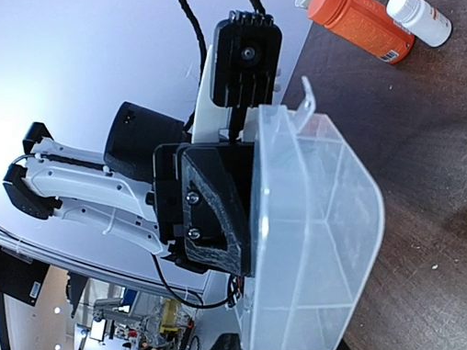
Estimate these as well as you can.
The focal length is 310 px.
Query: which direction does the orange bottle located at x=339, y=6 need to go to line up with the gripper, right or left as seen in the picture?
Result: left
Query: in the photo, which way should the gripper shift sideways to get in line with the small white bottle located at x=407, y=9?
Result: right
